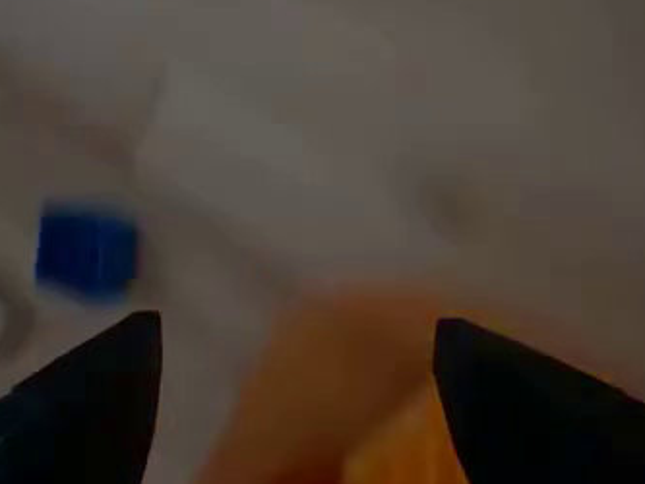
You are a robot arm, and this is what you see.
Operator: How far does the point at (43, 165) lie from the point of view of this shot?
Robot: 261 mm.
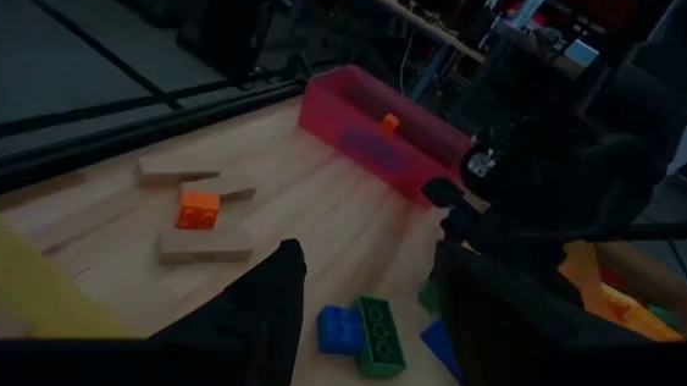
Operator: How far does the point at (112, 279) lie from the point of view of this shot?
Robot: 283 mm.
